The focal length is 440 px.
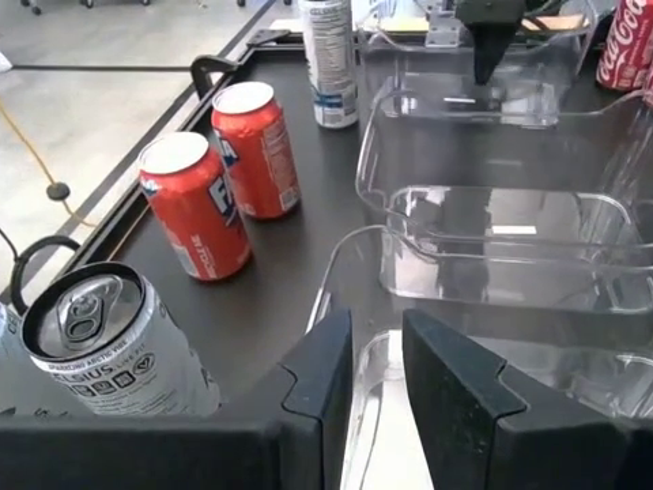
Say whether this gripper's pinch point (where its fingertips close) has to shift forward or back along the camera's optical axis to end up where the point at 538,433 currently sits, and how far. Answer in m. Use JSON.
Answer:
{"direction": "back", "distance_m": 0.061}

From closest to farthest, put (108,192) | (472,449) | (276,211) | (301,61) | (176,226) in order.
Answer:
(472,449), (176,226), (276,211), (301,61), (108,192)

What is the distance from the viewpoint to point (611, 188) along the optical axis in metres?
0.437

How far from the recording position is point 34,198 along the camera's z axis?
2.252 m

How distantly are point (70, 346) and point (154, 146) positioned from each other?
0.672 feet

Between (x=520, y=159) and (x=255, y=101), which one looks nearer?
(x=255, y=101)

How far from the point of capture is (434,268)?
39.6 centimetres

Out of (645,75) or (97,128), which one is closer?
(645,75)

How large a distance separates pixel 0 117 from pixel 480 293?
3536 mm

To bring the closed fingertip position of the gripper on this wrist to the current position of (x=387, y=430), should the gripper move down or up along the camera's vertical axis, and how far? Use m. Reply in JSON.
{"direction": "down", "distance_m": 0.108}

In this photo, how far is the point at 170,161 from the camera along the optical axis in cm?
34.0

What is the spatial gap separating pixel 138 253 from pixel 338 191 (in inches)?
8.59

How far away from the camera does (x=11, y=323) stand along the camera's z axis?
215mm

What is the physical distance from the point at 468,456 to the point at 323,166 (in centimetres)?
47.3

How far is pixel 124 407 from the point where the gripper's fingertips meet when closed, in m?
0.161

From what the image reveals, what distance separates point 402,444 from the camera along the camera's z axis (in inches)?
11.50

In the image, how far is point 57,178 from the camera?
7.714 feet

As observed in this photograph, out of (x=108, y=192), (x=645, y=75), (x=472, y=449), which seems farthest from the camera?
(x=108, y=192)

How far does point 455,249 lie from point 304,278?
14.5 centimetres

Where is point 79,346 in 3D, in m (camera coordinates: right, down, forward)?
(-0.105, 0.043, 0.191)

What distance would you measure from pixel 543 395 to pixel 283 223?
410mm

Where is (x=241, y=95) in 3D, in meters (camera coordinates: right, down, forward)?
(-0.076, -0.133, 0.399)

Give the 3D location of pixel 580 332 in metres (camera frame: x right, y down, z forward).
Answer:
(0.197, 0.068, 0.331)

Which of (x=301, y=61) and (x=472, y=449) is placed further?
(x=301, y=61)

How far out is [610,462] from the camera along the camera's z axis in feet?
0.118

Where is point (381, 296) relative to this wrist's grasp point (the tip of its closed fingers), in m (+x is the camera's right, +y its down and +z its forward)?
(0.033, 0.024, 0.271)

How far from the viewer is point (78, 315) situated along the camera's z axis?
7.92 inches
